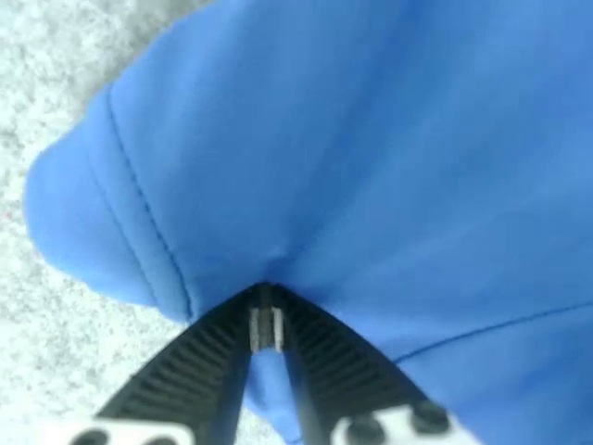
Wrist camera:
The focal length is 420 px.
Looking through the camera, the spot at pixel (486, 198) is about 0.113 metres away.
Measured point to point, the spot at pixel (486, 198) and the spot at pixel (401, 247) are 0.026 metres apart.
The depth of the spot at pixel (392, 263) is 0.120 metres.
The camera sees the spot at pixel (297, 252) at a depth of 0.118 metres.
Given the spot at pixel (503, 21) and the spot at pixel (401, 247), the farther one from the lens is the spot at pixel (401, 247).
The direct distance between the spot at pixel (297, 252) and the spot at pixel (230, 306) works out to 0.024 metres.
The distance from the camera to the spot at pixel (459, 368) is 0.132 metres.
